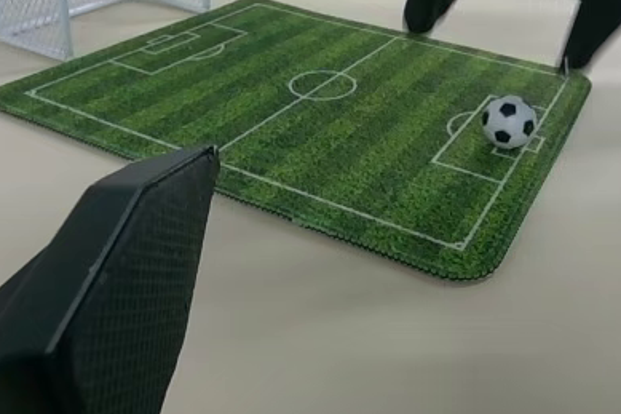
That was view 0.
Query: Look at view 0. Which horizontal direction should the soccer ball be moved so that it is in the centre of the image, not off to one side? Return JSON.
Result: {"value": "left"}
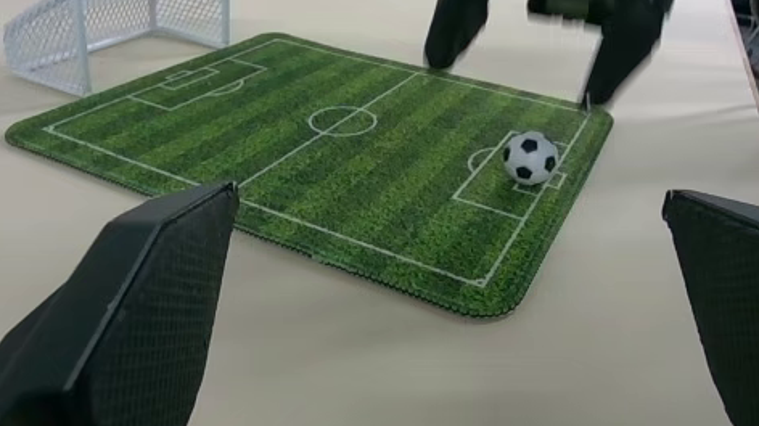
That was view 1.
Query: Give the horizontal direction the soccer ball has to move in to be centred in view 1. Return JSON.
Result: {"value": "left"}
